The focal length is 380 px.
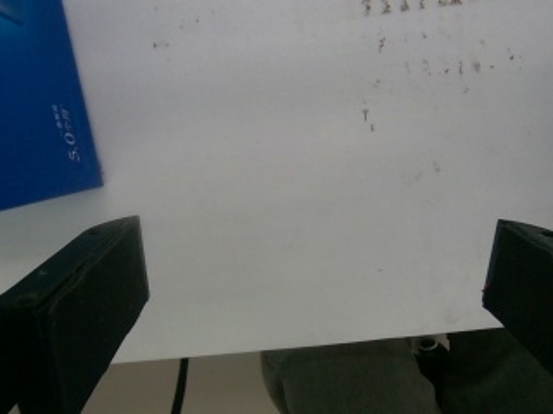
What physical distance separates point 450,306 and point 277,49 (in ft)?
0.709

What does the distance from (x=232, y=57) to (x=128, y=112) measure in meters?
0.079

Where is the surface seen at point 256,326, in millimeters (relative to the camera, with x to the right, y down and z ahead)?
(-15, 88, 276)

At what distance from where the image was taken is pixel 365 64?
24.2 cm

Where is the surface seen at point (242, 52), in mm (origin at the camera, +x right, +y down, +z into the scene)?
(-22, -100, 243)

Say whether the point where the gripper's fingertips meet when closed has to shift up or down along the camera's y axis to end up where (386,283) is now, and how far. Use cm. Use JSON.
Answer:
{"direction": "down", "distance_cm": 4.7}

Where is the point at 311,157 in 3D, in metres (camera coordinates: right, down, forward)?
(0.024, -0.033, 0.254)

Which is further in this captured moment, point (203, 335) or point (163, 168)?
point (203, 335)

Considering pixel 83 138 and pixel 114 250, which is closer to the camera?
pixel 114 250

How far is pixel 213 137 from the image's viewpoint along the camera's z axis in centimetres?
25.3

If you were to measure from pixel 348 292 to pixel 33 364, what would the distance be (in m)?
0.232

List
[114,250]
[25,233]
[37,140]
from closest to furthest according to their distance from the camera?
[114,250] → [37,140] → [25,233]

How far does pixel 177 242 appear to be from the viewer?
0.266m

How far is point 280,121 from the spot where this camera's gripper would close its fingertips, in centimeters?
15.1

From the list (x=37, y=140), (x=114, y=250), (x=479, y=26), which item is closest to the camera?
(x=114, y=250)

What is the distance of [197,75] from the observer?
24.6 cm

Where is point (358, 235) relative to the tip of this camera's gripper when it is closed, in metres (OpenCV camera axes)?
(0.048, 0.012, 0.149)

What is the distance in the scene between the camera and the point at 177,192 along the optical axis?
10.24 inches

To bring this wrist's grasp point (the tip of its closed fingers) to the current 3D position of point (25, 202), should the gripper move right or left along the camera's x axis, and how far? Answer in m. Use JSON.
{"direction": "left", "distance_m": 0.133}

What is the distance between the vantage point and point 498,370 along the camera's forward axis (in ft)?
1.270

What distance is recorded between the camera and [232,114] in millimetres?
250

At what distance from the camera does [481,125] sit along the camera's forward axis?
24.7 centimetres

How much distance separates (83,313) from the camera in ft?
0.224

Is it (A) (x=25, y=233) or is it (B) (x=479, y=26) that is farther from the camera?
(A) (x=25, y=233)

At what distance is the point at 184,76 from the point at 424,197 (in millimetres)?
181

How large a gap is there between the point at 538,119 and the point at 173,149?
0.798ft

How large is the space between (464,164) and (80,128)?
25.2cm
